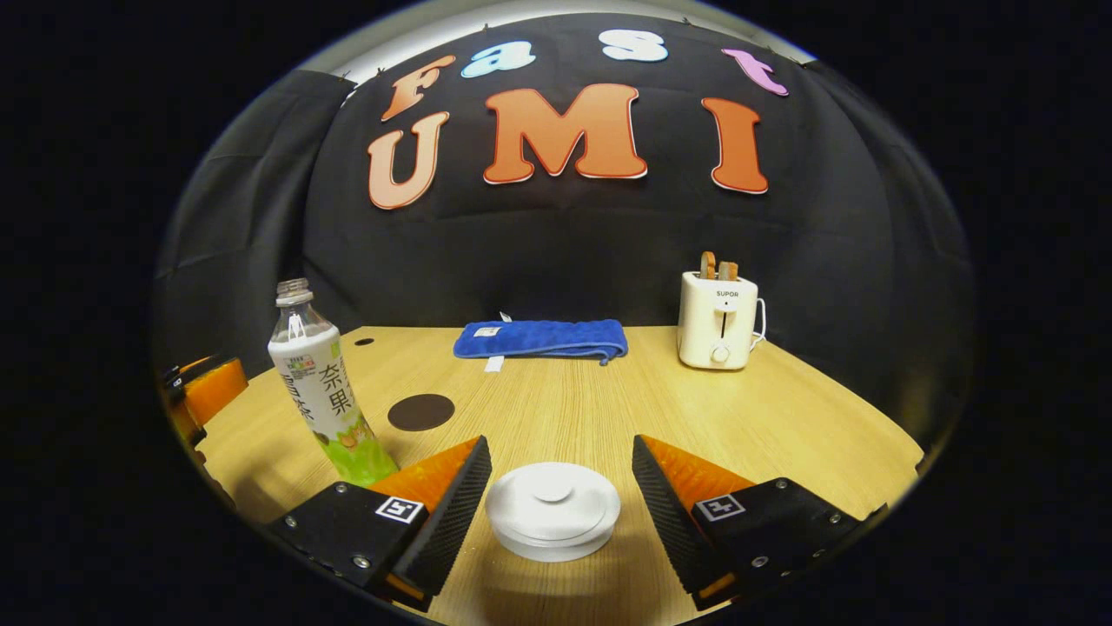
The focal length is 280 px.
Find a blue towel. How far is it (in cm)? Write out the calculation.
Pixel: (492, 337)
Endpoints: (454, 344), (626, 341)
Apparent size = √((626 − 454)² + (344 − 341)²) = 172 px
Real size ≈ 35.5 cm
Depth = focal length × real size ÷ apparent size = 280 × 35.5 ÷ 172 = 57.8 cm
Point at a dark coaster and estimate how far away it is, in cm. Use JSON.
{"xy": [422, 411], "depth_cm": 32.3}
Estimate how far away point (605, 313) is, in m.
0.705
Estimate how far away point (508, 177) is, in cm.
58.4
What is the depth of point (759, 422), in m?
0.263
